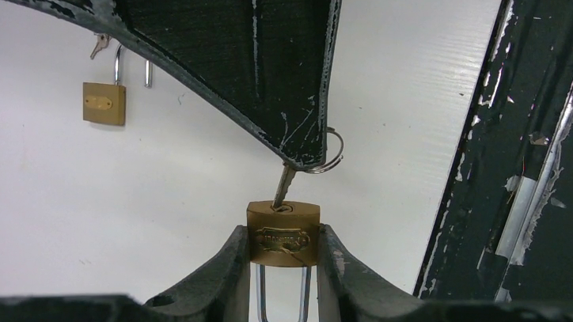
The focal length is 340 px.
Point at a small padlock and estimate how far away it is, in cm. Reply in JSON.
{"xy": [283, 227], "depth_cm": 13.5}
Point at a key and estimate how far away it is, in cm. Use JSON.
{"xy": [96, 49], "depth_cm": 44.9}
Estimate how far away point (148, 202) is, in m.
0.450
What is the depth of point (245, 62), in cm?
10.3
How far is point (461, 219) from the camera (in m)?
0.302
